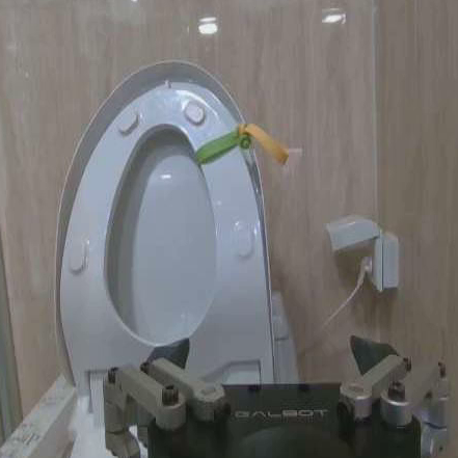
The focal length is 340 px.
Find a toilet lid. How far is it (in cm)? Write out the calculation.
Location: (162, 256)
Edge pixels: (58, 227), (262, 219)
Span in the image = √((262 − 58)² + (227 − 219)²) = 204 px
Actual span ≈ 36.8 cm
Distance from the camera = focal length × actual span ÷ span in the image = 340 × 36.8 ÷ 204 = 61.3 cm
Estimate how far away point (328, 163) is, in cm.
91.0
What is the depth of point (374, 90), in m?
0.89
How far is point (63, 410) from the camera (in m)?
0.63
